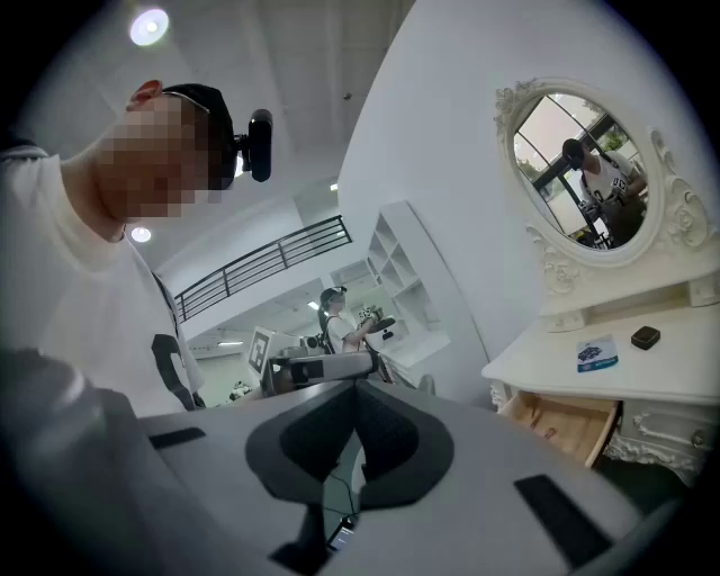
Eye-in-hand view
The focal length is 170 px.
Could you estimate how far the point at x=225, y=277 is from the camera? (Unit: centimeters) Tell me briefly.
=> The distance from the camera to the point at x=225, y=277 is 276.9 cm.
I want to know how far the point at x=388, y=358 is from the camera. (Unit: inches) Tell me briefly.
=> The distance between the lens and the point at x=388, y=358 is 58.1 in.
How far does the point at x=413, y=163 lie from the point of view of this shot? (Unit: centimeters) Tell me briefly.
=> The distance from the camera to the point at x=413, y=163 is 100.9 cm.
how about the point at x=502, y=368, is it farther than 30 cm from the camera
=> Yep
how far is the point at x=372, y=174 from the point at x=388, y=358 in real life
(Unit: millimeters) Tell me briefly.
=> The distance from the point at x=388, y=358 to the point at x=372, y=174 is 1854 mm.
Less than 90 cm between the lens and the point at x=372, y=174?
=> Nope
